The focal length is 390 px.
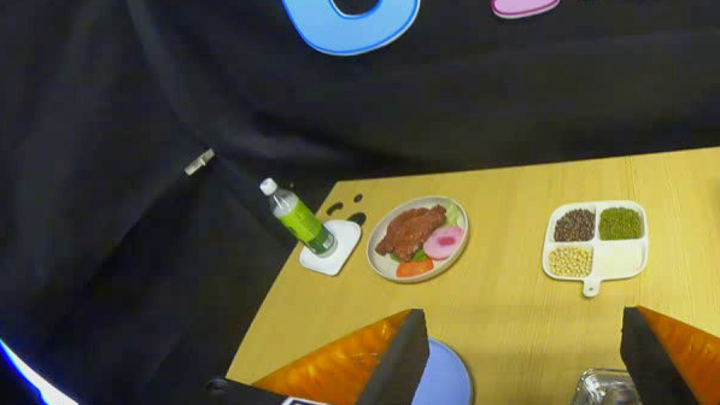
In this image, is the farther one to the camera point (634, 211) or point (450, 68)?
point (450, 68)

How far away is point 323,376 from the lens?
109 millimetres

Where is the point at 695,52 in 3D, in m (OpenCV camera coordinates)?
(0.569, -0.313, 0.462)

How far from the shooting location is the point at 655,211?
0.506 metres

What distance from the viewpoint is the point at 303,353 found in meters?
0.690

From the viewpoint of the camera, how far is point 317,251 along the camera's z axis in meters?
0.873

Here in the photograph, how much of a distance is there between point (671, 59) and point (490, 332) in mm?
635

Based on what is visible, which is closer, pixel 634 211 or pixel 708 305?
pixel 708 305

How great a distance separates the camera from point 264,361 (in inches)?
28.58

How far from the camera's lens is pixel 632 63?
21.45 inches

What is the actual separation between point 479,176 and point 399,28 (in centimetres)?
40.4

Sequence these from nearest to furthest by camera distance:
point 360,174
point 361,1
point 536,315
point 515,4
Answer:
point 536,315 → point 515,4 → point 361,1 → point 360,174

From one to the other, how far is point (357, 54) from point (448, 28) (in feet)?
0.718

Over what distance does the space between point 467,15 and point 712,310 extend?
2.281ft

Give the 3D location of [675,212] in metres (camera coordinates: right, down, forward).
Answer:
(0.490, 0.031, 0.479)

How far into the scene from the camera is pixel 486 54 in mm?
680

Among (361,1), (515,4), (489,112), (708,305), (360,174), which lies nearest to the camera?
(708,305)

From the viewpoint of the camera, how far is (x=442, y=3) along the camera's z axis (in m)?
0.641

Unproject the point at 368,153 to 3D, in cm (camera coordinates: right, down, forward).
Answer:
(2.0, -14.4, 103.6)

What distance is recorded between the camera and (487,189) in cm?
78.6

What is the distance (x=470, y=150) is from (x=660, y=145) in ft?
1.409

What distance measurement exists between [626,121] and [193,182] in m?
1.235

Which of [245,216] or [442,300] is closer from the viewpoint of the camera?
[442,300]
